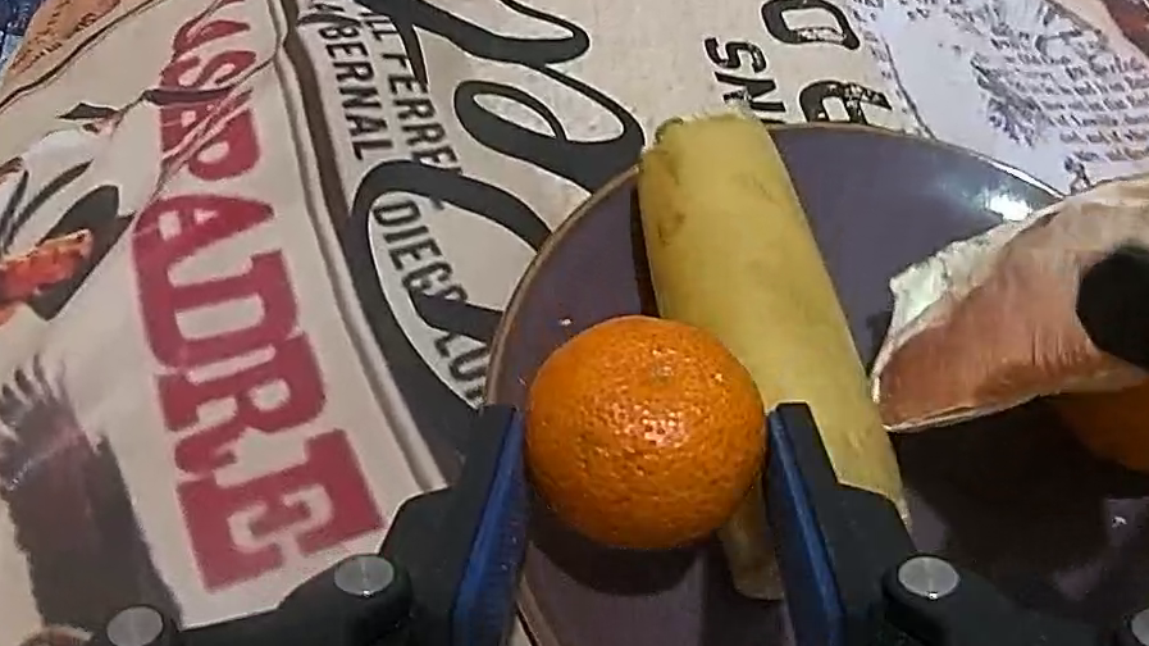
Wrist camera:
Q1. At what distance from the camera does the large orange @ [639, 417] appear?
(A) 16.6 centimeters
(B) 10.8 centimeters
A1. (B)

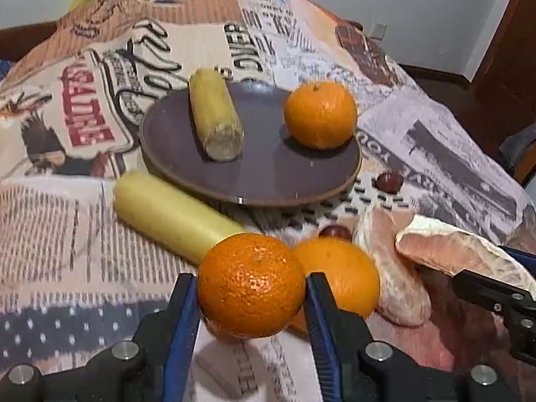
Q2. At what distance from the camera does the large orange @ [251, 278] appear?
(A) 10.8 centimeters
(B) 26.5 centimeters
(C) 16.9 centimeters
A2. (A)

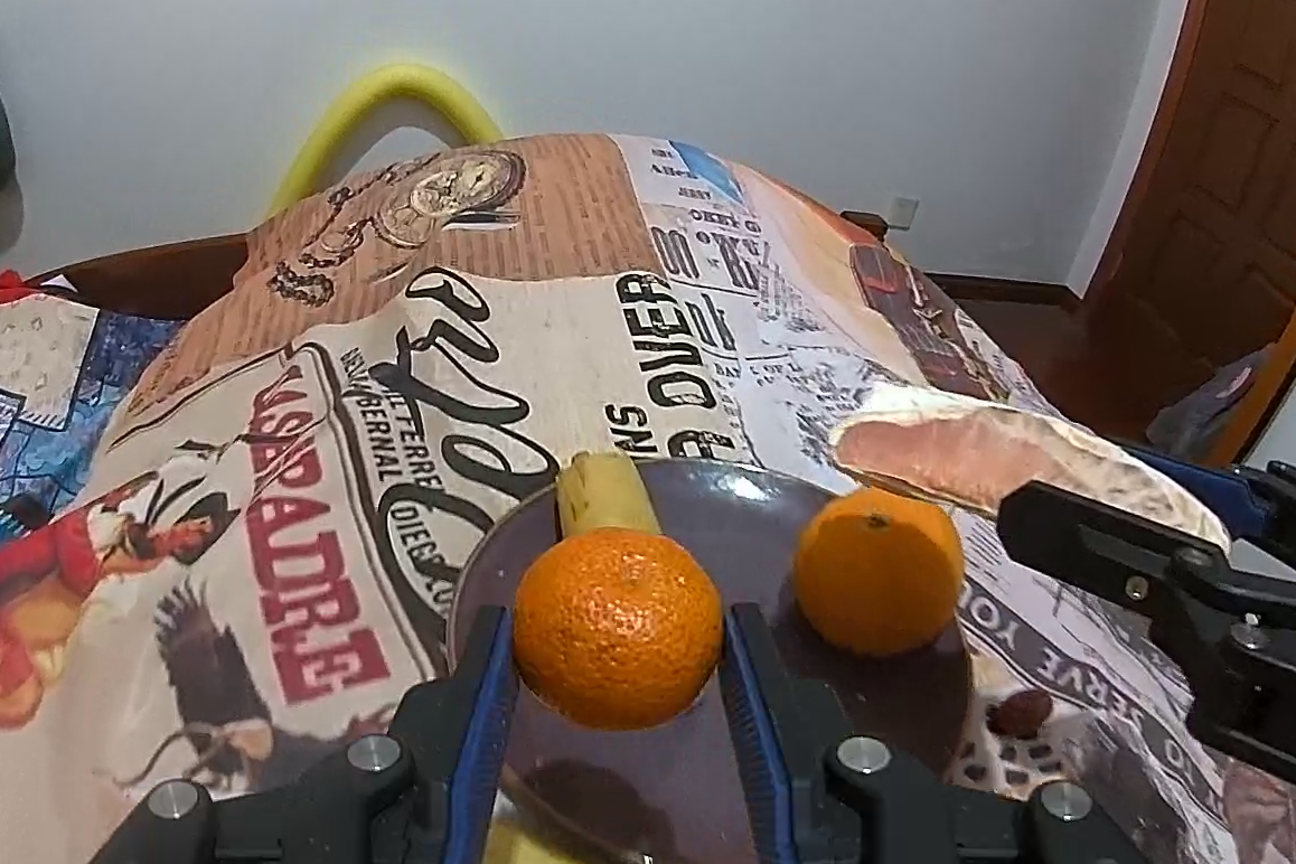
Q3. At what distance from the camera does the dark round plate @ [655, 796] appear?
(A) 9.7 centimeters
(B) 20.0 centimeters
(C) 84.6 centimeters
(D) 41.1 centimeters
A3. (B)

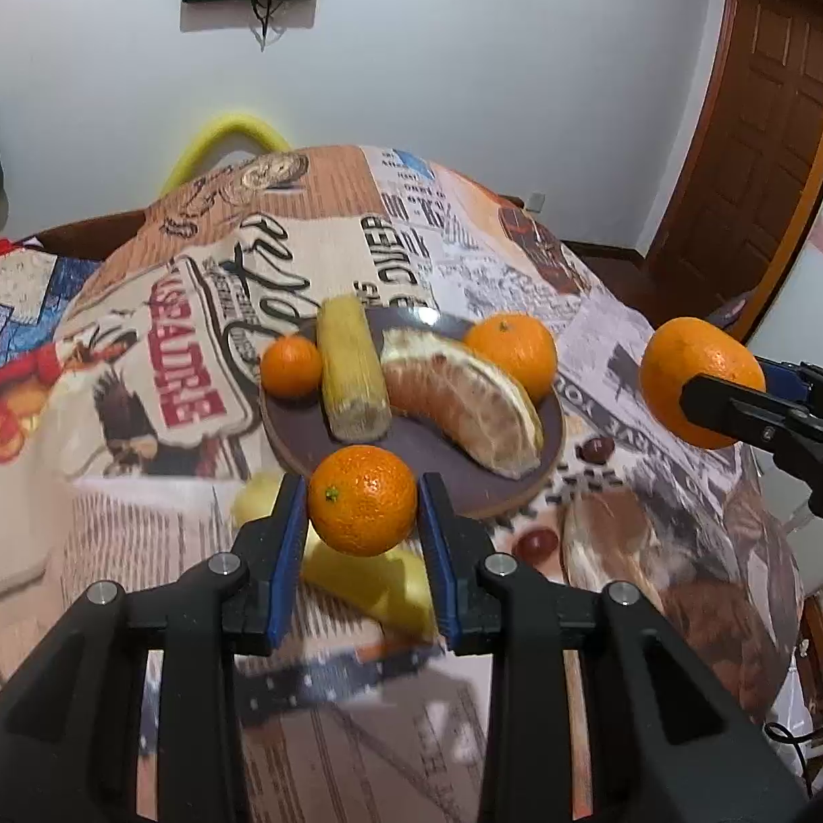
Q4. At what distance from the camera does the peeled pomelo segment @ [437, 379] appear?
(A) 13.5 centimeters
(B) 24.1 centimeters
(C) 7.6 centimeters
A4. (B)

